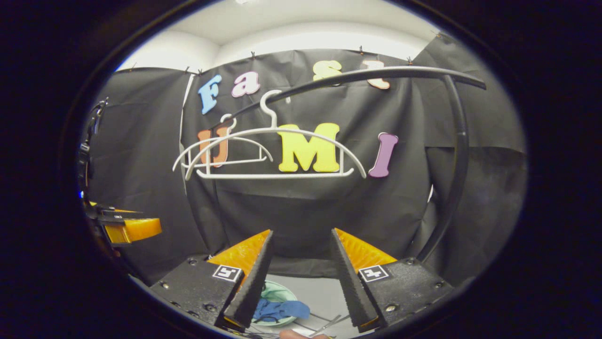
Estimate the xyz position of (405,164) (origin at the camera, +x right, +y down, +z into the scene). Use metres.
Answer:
(0.592, -0.061, 0.711)

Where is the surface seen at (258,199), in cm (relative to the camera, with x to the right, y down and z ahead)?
(-27.5, 19.0, 90.8)

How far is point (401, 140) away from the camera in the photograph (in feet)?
2.34

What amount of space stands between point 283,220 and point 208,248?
819 millimetres

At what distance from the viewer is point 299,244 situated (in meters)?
0.98

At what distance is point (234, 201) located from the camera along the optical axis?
926mm

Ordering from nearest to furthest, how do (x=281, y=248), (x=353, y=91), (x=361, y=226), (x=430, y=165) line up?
(x=430, y=165) < (x=353, y=91) < (x=361, y=226) < (x=281, y=248)

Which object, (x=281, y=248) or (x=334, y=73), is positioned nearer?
(x=334, y=73)

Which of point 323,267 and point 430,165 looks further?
point 323,267

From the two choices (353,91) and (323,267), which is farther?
(323,267)

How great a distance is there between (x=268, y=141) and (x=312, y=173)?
1.095 ft

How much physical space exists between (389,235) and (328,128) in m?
0.85

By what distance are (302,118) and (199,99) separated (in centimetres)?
92.3

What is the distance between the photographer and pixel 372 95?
2.303 feet

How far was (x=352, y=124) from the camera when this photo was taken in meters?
0.75

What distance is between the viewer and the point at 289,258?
41.73 inches

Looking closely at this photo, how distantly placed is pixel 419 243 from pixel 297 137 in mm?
1015

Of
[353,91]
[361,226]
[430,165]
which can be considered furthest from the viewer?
[361,226]

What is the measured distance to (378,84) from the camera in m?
0.69

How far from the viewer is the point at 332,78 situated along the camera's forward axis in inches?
6.55

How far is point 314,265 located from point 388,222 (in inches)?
29.80

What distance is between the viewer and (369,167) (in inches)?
30.50

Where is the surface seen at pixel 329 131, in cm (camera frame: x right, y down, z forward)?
(14.9, -26.1, 78.8)
